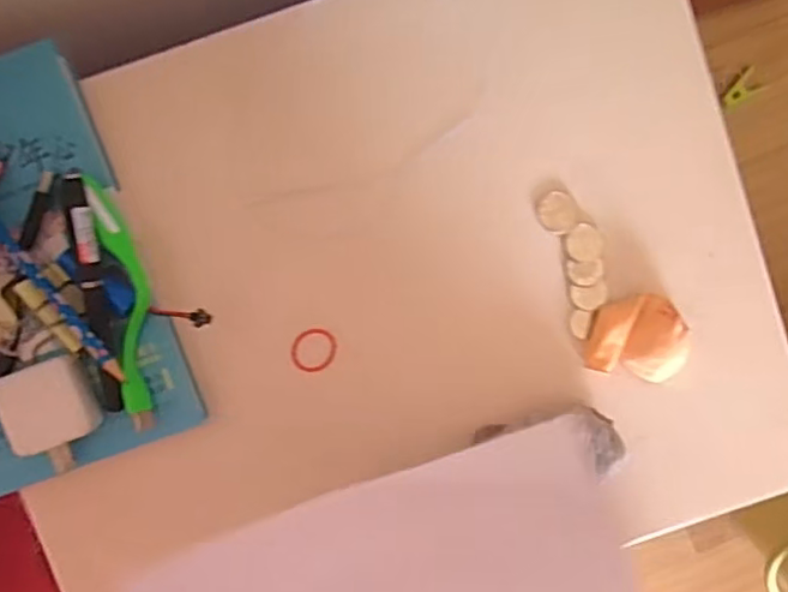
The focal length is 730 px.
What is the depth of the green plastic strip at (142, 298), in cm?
42.7
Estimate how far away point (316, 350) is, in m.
0.46
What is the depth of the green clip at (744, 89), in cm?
91.8
